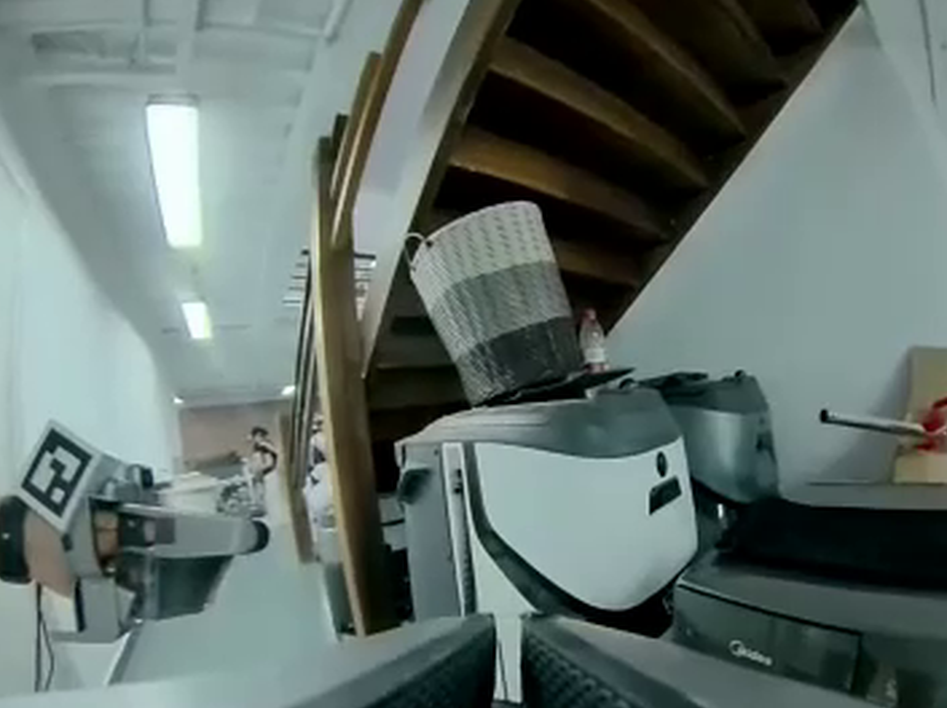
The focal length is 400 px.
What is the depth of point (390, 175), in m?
1.387
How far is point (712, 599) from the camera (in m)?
0.377
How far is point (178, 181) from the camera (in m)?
1.349
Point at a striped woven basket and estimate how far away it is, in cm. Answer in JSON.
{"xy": [489, 285], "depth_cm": 90.5}
